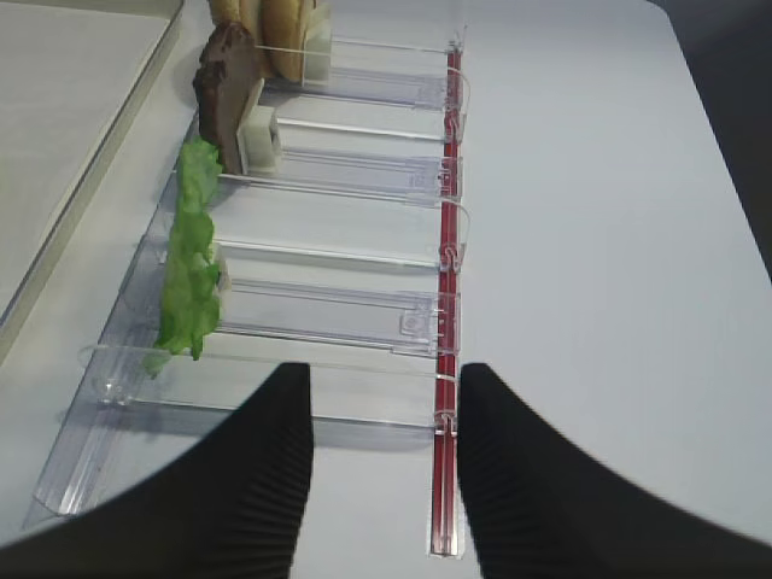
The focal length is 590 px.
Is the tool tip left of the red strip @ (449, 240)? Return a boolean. true
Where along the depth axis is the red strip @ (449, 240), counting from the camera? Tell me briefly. Approximately 377 millimetres.
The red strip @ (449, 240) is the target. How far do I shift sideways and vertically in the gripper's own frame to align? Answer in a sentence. It's 40 millimetres to the right and 52 millimetres down.
